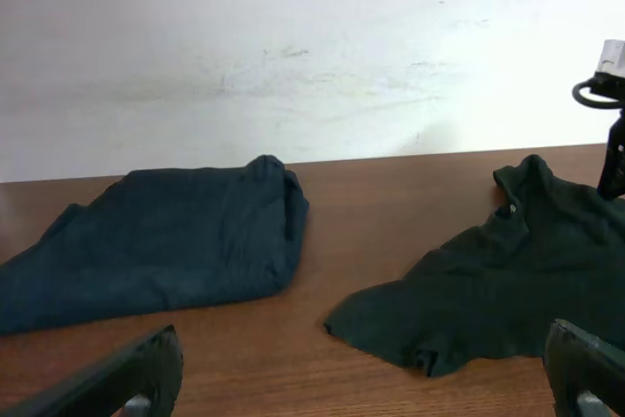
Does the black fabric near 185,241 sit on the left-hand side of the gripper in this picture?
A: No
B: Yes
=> B
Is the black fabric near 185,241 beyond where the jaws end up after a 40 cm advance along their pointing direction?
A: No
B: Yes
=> A
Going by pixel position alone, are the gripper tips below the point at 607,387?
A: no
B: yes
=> A
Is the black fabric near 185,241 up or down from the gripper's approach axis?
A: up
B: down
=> B
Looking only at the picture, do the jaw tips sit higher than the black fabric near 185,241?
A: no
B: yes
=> A
